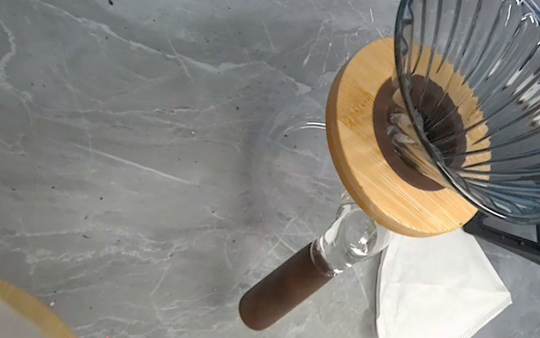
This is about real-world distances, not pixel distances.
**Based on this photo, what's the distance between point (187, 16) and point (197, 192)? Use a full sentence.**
The vector from point (187, 16) to point (197, 192) has a length of 11.5 cm.

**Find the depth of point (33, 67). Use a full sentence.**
Relative to the camera, point (33, 67) sits at a depth of 29.9 cm.

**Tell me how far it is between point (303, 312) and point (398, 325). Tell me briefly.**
Point (303, 312) and point (398, 325) sit about 7.5 cm from each other.

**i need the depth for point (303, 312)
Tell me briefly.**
Looking through the camera, point (303, 312) is about 31.0 cm away.

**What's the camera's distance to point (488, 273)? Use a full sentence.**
The estimated depth of point (488, 273) from the camera is 37.0 cm.

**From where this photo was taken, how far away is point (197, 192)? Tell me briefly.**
Point (197, 192) sits 31.0 cm from the camera.

